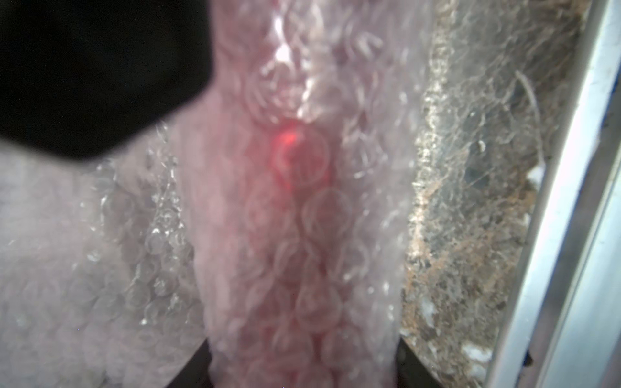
In the photo, the bubble wrap at <102, 307> is found to the left of the gripper.
Projected onto the approach axis, the distance from the fingertips to the bubble wrap at <102, 307> comes to three centimetres.
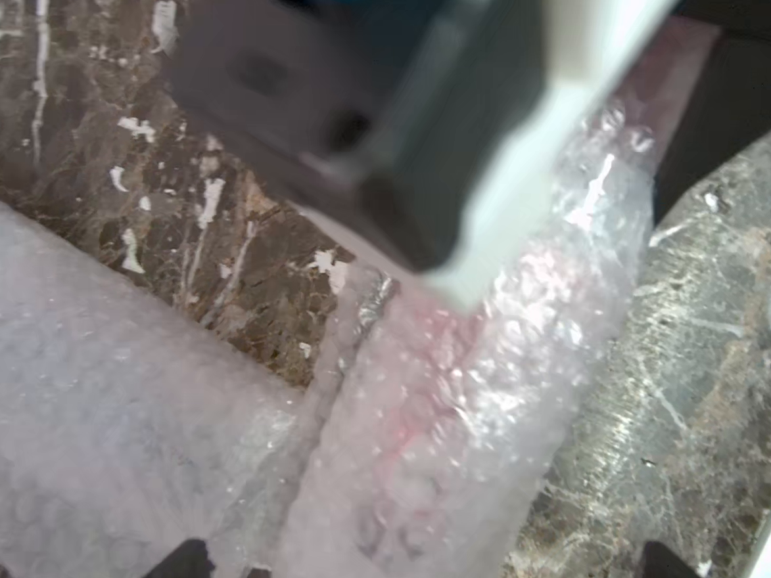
In the photo, the bubble wrap at <95, 431> is found to the left of the gripper.
Projected onto the approach axis, the distance from the fingertips to the bubble wrap at <95, 431> comes to six centimetres.
